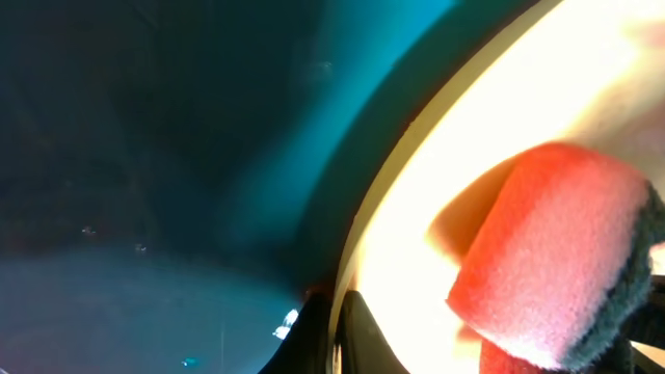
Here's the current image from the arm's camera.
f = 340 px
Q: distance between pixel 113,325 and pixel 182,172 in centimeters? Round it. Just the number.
5
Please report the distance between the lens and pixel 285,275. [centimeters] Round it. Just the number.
9
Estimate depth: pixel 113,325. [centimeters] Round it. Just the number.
9
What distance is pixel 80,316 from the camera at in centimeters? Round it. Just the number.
9
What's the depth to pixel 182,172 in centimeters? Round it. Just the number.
7
